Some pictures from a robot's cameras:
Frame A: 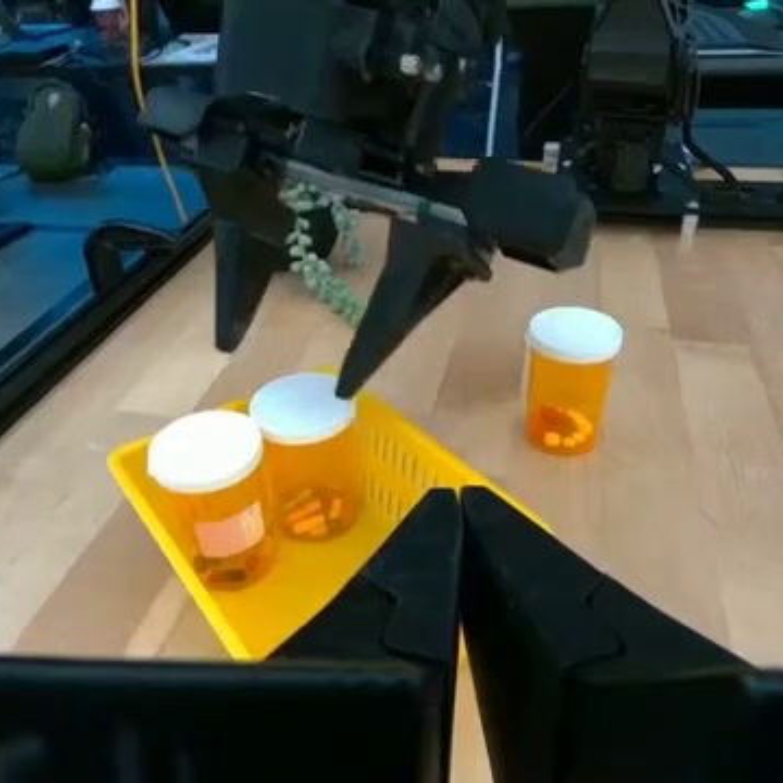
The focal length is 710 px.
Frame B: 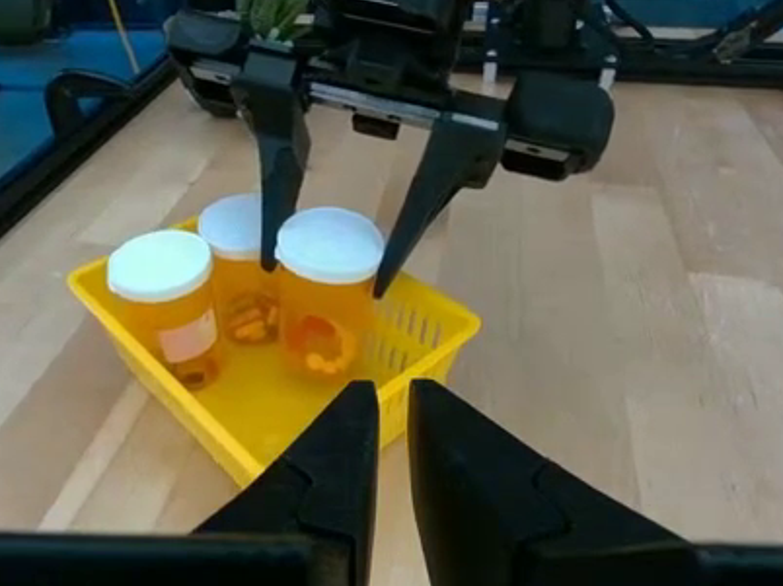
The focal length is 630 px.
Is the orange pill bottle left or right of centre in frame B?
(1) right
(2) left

2

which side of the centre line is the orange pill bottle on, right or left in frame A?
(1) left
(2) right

2

